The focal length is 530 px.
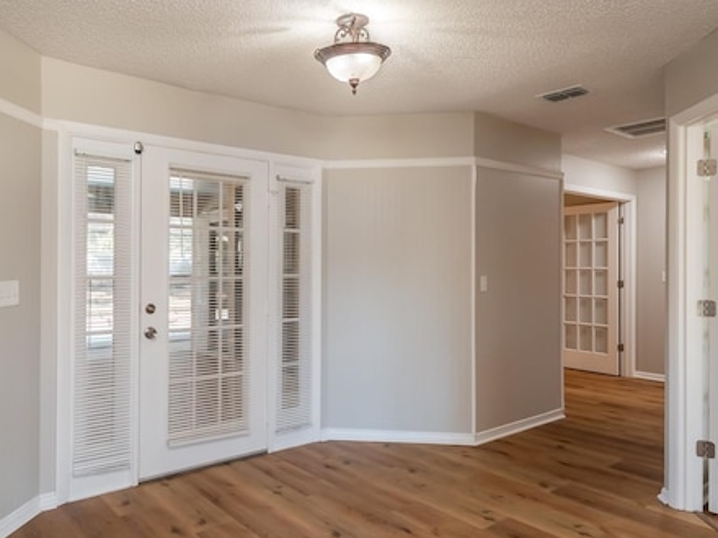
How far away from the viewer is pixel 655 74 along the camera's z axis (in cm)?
332

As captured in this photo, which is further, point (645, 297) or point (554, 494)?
point (645, 297)

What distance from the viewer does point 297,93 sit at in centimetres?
360

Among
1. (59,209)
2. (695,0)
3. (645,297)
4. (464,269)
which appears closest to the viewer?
(695,0)

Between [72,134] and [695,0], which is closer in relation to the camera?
[695,0]

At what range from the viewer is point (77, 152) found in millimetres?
3001

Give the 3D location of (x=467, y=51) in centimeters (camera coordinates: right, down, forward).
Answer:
(59, -119, 295)

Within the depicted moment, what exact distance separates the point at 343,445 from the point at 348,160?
2180 mm

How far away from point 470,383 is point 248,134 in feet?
8.11

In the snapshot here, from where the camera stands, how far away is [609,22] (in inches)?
104

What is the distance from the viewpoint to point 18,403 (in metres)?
2.72

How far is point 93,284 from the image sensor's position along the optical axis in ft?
10.1

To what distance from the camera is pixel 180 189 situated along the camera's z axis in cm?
342

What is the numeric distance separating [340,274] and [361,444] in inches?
51.3

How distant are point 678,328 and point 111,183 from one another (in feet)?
11.0

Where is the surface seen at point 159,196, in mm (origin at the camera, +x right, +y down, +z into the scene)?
(-1267, -459, 3314)

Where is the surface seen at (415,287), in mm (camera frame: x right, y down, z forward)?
(427, 144, 4125)

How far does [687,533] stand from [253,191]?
10.5 feet

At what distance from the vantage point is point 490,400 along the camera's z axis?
13.8 ft

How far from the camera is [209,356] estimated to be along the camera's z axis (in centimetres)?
358

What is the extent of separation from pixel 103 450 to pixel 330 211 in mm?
2254

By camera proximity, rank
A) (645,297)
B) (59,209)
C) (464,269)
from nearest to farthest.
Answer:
(59,209), (464,269), (645,297)

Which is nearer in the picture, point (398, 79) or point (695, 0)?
point (695, 0)
